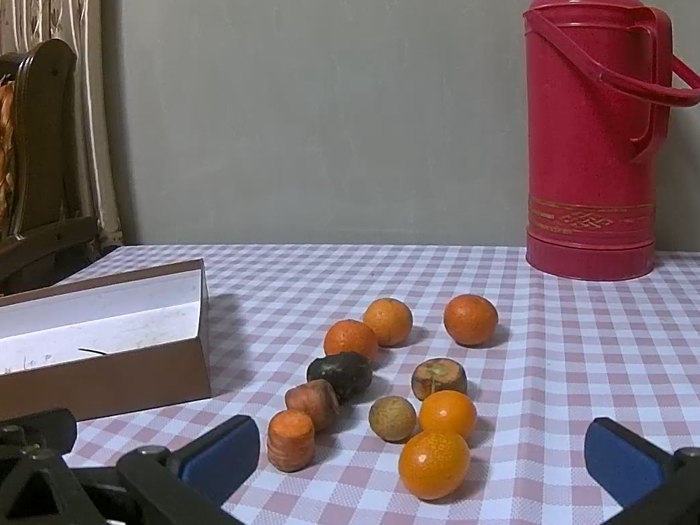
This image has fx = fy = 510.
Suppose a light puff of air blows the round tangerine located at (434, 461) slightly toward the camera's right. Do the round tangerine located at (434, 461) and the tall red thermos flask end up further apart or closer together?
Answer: Closer together
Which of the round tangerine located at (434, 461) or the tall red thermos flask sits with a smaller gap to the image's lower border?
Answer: The round tangerine
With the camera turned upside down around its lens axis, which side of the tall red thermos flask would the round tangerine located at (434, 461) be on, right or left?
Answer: Right
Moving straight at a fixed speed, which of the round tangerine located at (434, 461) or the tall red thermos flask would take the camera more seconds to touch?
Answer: The tall red thermos flask
